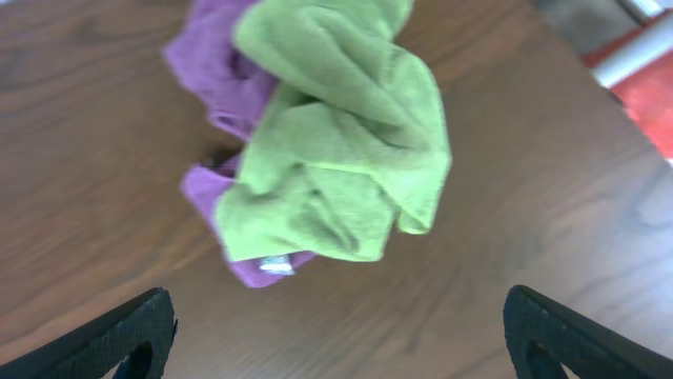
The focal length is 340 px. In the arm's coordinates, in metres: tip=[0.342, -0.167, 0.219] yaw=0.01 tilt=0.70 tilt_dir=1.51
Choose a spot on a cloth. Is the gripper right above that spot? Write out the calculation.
Cloth: at (347, 154)
Where the gripper would land: (318, 290)
Error right in the image ≈ 0.020 m
Error up in the image ≈ 0.109 m
Image right, in the arm's axes = (cos(yaw), sin(yaw)) = (cos(0.01), sin(0.01)) = (1.000, 0.010)
Image up, in the arm's axes = (-sin(yaw), cos(yaw)) = (-0.010, 1.000)
Move = error right × image right + error up × image up = 0.020 × (1.000, 0.010) + 0.109 × (-0.010, 1.000) = (0.019, 0.109) m
Goal = tip + move = (0.342, -0.167) + (0.019, 0.109) = (0.361, -0.058) m
Distance to move = √(0.019² + 0.109²) = 0.111 m
Lined up (within 0.02 m)? 0.111 ≥ 0.02, so no
